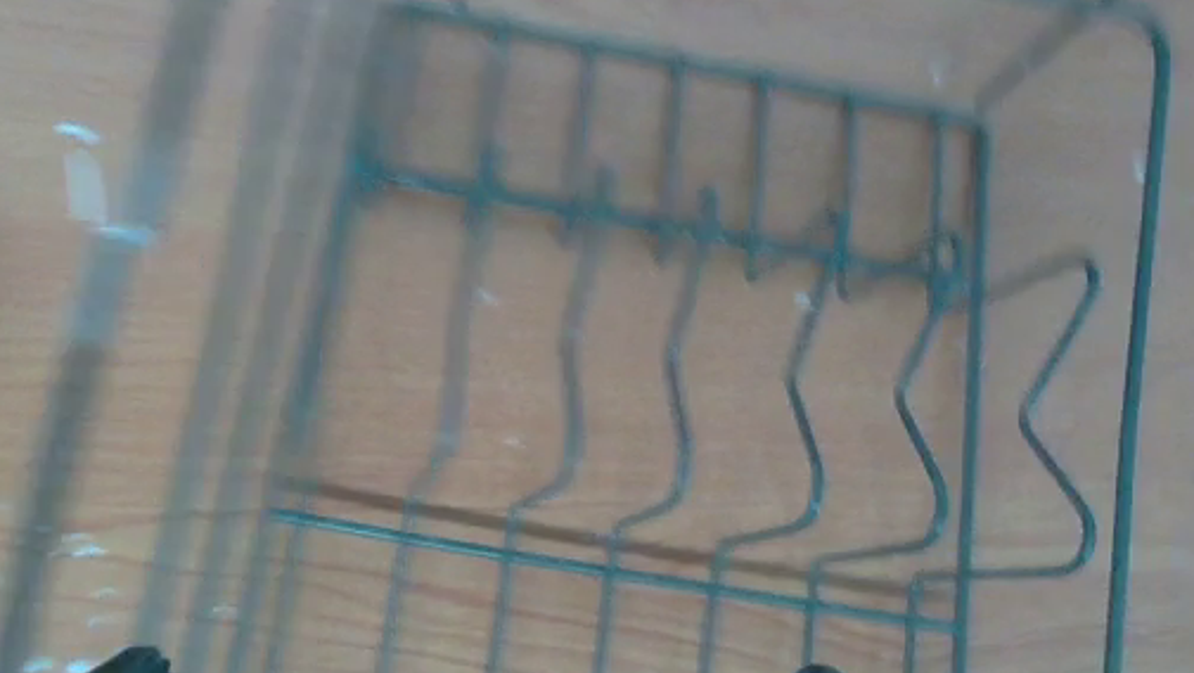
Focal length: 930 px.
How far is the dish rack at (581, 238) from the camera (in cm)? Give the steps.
Actual span ≈ 30.0 cm
Opposite edges: (207, 339), (1136, 452)
Span in pixels = √((1136 - 207)² + (452 - 339)²) = 936 px
Depth = focal length × actual span / span in pixels = 930 × 30.0 / 936 = 29.8 cm
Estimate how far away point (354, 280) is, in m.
0.293
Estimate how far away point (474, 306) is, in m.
0.294
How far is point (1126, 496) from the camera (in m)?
0.295
